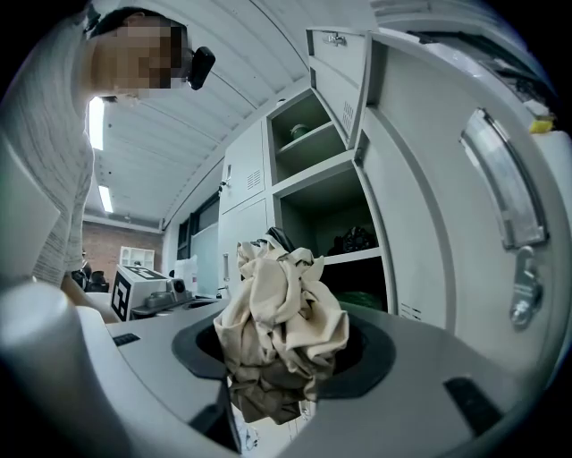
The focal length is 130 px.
Question: the depth at the cream cloth? Write none for anything that's not in the picture.
Answer: That's 2.9 inches.

Question: The spot at pixel (172, 261) is how far from the camera?
Answer: Close to 121.4 inches.

